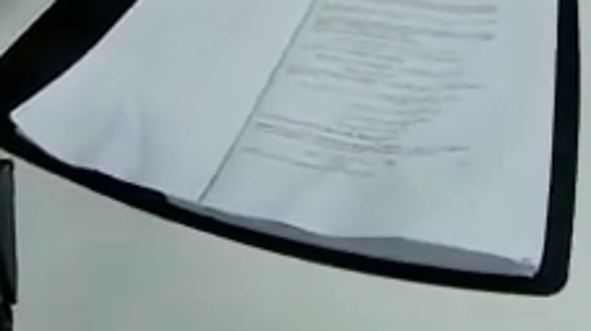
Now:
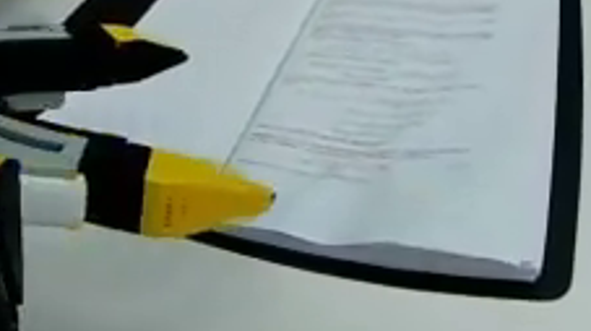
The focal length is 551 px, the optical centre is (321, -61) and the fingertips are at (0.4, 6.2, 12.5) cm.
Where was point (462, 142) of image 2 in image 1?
[464, 140]
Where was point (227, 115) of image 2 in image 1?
[228, 105]
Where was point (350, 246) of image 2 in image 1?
[354, 238]
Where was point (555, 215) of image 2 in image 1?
[554, 213]
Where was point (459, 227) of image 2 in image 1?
[462, 223]
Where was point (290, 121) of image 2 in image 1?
[294, 112]
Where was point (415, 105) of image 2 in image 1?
[419, 102]
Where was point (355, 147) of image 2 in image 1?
[360, 141]
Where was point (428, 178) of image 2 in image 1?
[432, 174]
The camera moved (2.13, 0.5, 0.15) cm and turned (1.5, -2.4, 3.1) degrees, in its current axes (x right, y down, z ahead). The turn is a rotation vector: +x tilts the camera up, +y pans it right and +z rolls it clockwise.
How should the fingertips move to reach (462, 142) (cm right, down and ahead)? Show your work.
In image 1: (464, 140)
Lens distortion: large, but it has little effect on this depth
Without the rotation = (464, 140) rotated by (-1.5, 2.4, -3.1) degrees = (502, 150)
Disparity in x = 502 - 462 = 40 px
Pixels from centre = 502 - 321 = 181 px
Depth = (focal length × move right - pixels from centre × move ahead) / disparity = (551 × 2.13 - 181 × 0.15) / 40 = (1173.63 - 27.15) / 40 = 1146.48 / 40 = 28.7 cm
Right of the camera ≈ 7.9 cm
Down from the camera ≈ 11.4 cm
From the fingertips = (right, down, depth) - fingertips = (7.9, 11.4, 28.7) - (0.4, 6.2, 12.5) = (7.5, 5.2, 16.2) cm
Would the fingertips close on that exact spot? no
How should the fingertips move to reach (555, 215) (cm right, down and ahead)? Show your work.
In image 1: (554, 213)
Lens distortion: too large to triangulate
Depth by eye ≈ 22.8 cm
Right of the camera ≈ 11.5 cm
Down from the camera ≈ 13.5 cm
From the fingertips = (right, down, depth) - fingertips = (11.5, 13.5, 22.8) - (0.4, 6.2, 12.5) = (11.1, 7.3, 10.3) cm
Would the fingertips close on that exact spot? no
